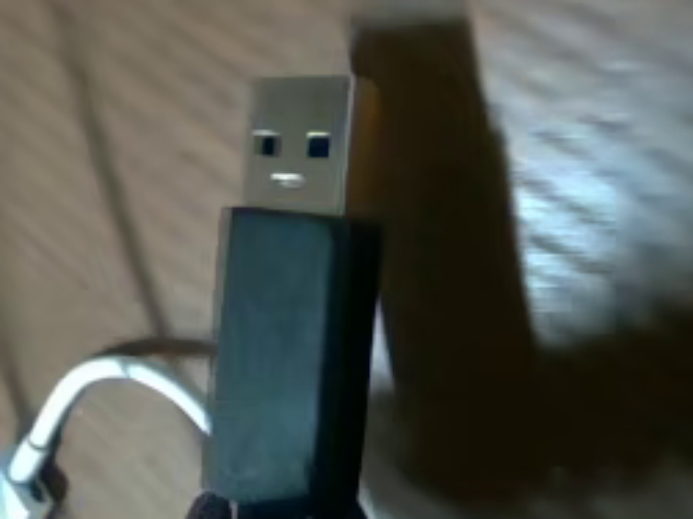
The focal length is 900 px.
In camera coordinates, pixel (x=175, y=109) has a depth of 0.10 m.
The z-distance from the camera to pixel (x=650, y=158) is 0.08 m.
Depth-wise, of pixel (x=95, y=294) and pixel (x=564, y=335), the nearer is pixel (x=564, y=335).
